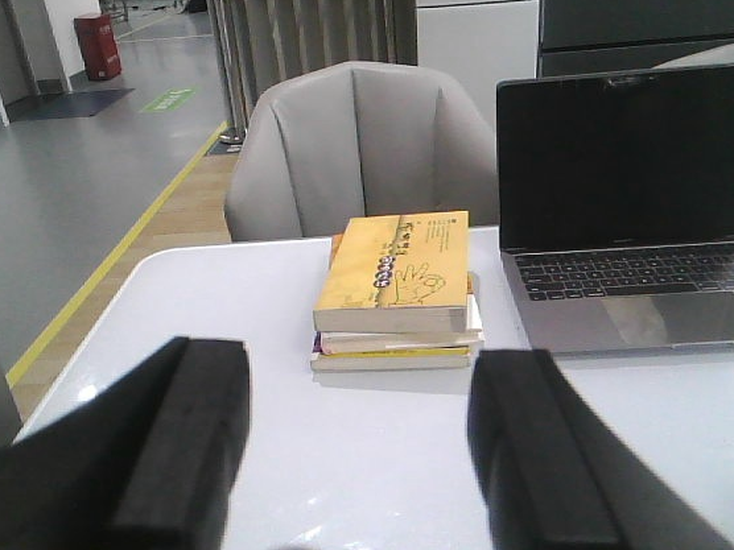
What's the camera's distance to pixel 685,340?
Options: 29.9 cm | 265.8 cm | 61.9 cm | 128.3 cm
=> 61.9 cm
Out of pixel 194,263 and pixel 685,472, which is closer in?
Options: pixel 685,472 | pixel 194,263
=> pixel 685,472
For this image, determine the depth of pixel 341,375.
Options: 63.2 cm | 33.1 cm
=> 63.2 cm
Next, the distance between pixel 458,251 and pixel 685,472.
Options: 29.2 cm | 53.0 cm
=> 29.2 cm
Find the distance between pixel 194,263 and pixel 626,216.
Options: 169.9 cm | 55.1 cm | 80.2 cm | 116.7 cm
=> 55.1 cm
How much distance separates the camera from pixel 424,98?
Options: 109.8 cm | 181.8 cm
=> 109.8 cm
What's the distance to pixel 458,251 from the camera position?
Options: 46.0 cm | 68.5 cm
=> 68.5 cm
